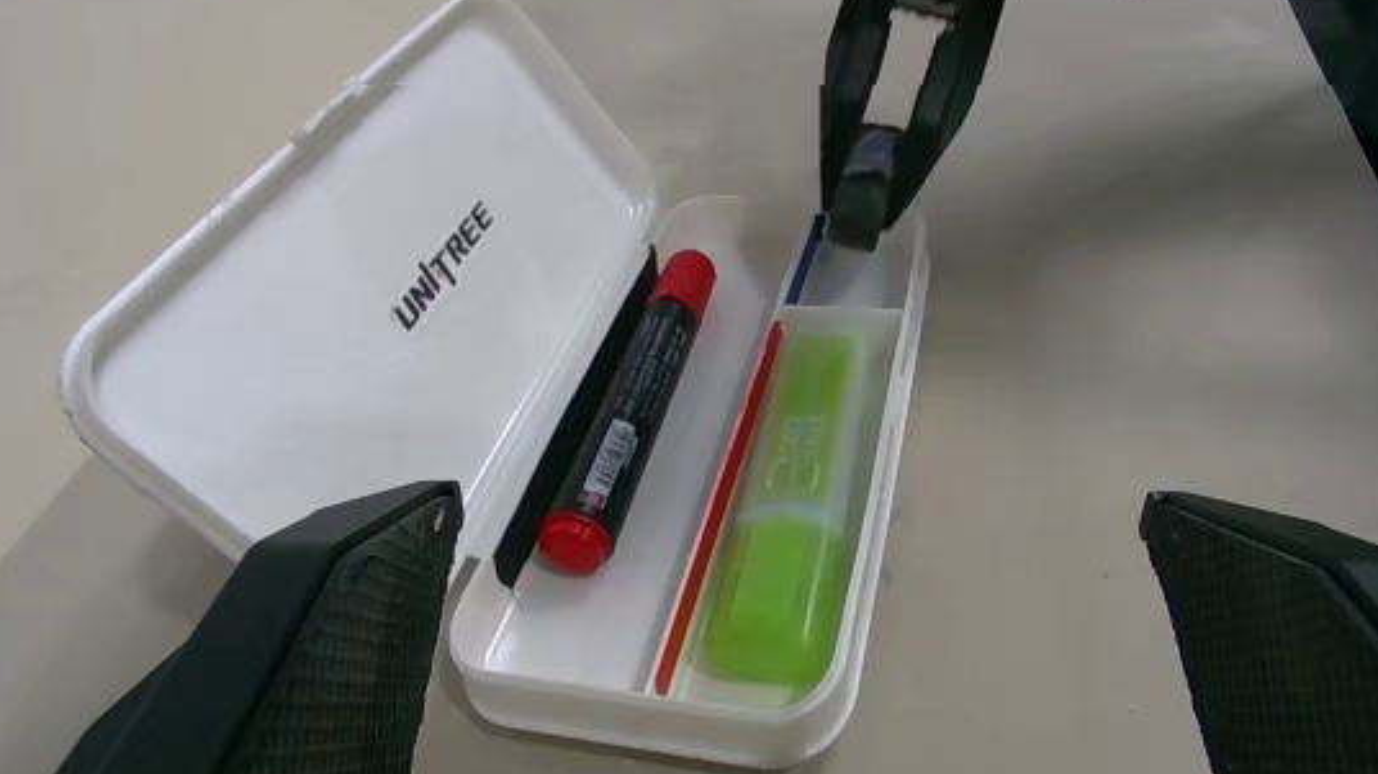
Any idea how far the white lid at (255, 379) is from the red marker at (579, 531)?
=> 7.6 cm
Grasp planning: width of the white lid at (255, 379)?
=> 8.7 cm
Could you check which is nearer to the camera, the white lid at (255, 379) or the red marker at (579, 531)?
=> the white lid
